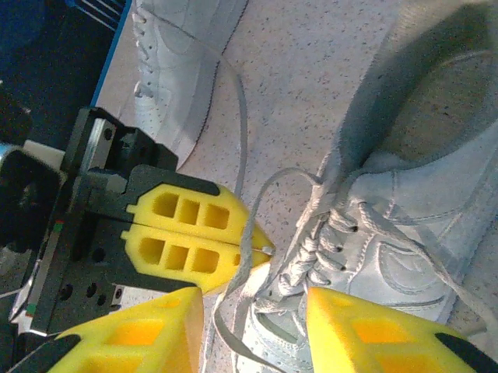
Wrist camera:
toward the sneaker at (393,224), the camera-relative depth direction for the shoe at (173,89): closer
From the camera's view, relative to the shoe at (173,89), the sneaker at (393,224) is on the right.
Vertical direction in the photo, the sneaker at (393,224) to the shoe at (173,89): up.
